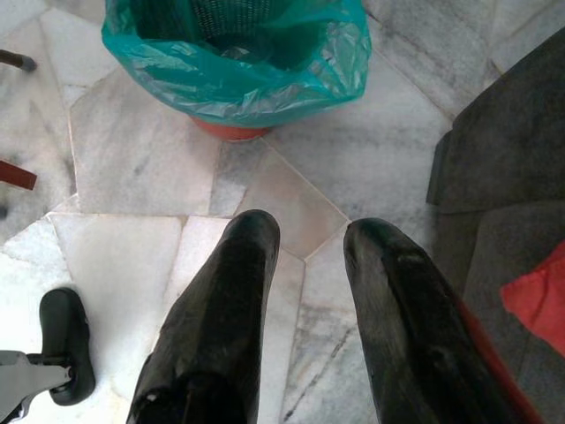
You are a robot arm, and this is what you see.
**Question:** what depth is the pale marble floor tiles located at (x=141, y=159) at
Measure in inches.
**Answer:** 25.6 inches.

**Question:** Of the two, the surface at (x=561, y=361) and the surface at (x=119, y=132), which one is farther back?
**Answer:** The surface at (x=119, y=132).

**Question:** Guess how far the surface at (x=451, y=186) is from the lens. Measure in inches.
**Answer:** 23.1 inches.

**Question:** How far does the camera sit from the surface at (x=293, y=383)? Measure in inches.
**Answer:** 25.7 inches.

**Question:** Please tell me the depth of the surface at (x=192, y=69) as seen from the camera. Measure in inches.
**Answer:** 15.5 inches.

